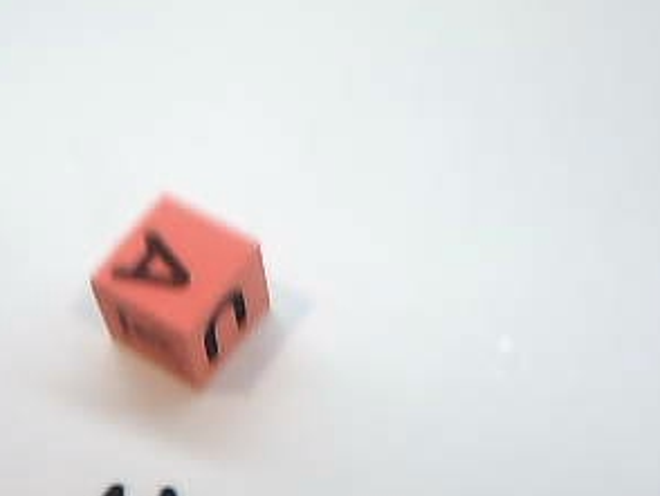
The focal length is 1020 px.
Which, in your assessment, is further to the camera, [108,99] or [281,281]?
[108,99]

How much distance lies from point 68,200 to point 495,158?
0.679 feet

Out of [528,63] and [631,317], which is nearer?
[631,317]

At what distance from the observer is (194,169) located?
0.50 m

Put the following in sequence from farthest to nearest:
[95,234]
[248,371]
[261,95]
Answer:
[261,95] > [95,234] > [248,371]

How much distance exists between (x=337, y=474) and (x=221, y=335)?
0.07 metres

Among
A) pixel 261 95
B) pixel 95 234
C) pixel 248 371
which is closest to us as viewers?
pixel 248 371

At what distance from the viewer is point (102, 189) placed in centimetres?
49.3

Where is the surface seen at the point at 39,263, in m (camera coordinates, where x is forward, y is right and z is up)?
(0.470, -0.135, -0.008)

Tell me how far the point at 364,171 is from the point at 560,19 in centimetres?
14.5

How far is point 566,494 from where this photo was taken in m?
0.40

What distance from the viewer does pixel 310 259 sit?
1.525ft

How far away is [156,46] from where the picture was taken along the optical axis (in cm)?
54.9

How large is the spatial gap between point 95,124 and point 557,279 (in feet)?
0.79

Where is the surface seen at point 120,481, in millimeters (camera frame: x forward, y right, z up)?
(410, -83, -92)

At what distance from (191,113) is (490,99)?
151 mm

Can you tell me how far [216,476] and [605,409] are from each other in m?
0.15

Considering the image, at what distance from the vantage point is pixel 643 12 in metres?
0.55

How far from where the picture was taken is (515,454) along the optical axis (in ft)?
1.35

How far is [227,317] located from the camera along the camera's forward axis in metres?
0.41

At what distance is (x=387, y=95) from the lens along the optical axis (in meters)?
0.52

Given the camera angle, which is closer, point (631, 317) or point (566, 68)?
point (631, 317)

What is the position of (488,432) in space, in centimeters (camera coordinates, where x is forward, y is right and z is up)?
(41.7, 6.1, -7.1)
